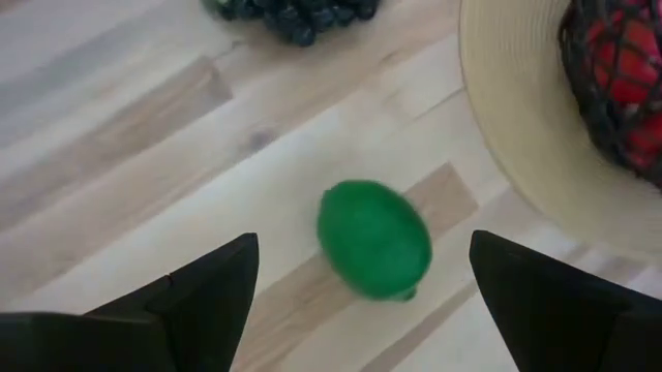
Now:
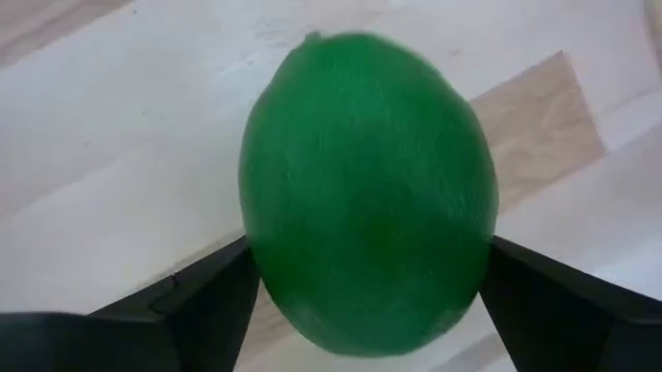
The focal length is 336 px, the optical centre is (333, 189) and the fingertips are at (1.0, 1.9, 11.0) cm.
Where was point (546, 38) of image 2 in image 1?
[437, 154]
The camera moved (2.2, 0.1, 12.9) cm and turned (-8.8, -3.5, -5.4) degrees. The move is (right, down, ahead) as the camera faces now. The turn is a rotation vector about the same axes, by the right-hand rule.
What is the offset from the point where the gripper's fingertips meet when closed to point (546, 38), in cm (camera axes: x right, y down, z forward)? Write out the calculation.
In image 1: (437, 154)
Lens distortion: small
Without the rotation = (437, 154) rotated by (8.8, 3.5, 5.4) degrees = (469, 111)
Shift in x = 469 - 546 = -77 px
Pixels from centre = 469 - 333 = 136 px
Depth = (focal length · move right - pixels from centre · move ahead) / shift = (336 · 2.2 - 136 · 12.9) / (-77) = (739.2 - 1754.4) / (-77) = -1015.2 / (-77) = 13.2 cm
Right of the camera = (x - centre x) · depth / focal length = (546 - 333) · 13.2 / 336 = 8.4 cm
Down from the camera = (y - centre y) · depth / focal length = (38 - 189) · 13.2 / 336 = -5.9 cm
From the fingertips = (right, down, depth) - fingertips = (8.4, -5.9, 13.2) - (1.0, 1.9, 11.0) = (7.4, -7.8, 2.2) cm
Between the fingers? no
